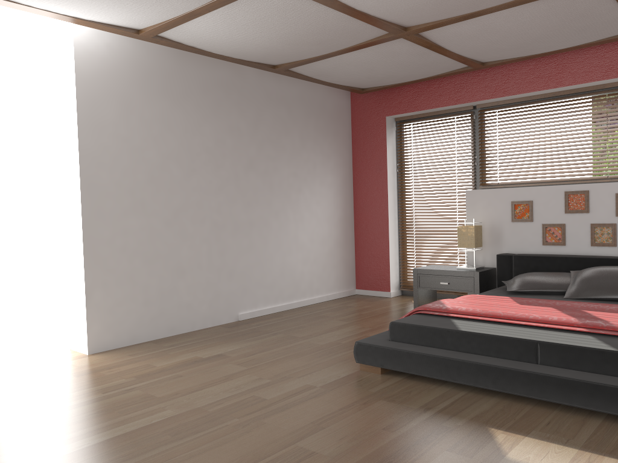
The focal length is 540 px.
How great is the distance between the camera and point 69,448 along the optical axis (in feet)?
7.88

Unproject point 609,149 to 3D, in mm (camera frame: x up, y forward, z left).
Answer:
(739, 4837, -2719)

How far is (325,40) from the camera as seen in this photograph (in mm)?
4096

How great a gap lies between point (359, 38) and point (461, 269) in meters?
2.38

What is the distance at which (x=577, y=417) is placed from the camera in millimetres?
2570

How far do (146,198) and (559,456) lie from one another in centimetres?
346

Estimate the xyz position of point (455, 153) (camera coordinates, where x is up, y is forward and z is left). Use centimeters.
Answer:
(85, 583, -159)

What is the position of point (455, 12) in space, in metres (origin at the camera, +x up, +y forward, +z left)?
(1.50, 3.65, -1.00)

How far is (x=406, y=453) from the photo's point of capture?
7.36 ft

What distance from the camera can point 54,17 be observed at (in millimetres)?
3521

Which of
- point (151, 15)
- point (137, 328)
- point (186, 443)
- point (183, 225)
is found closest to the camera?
point (186, 443)

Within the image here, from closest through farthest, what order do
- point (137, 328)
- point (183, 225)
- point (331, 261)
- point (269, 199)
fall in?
point (137, 328), point (183, 225), point (269, 199), point (331, 261)

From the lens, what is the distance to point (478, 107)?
18.4ft

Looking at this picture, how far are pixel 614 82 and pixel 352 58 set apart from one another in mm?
2359

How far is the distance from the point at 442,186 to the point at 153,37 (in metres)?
3.42

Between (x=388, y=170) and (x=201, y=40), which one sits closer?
(x=201, y=40)

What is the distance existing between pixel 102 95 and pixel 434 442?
11.2 feet

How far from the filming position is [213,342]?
430 cm

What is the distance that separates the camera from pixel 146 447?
238 centimetres

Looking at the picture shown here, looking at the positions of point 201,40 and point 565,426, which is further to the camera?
point 201,40

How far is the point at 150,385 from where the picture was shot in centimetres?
326

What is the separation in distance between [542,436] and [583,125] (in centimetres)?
356
